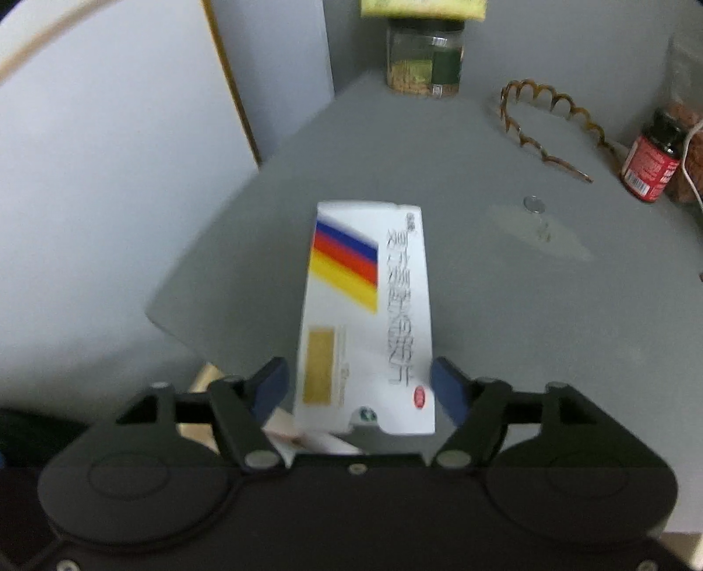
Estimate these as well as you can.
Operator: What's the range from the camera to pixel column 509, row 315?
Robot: 0.162 m
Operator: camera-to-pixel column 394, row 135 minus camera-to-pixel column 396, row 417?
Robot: 0.104 m
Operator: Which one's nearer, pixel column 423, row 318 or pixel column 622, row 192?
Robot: Pixel column 423, row 318
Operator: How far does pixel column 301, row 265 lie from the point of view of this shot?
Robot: 0.182 m
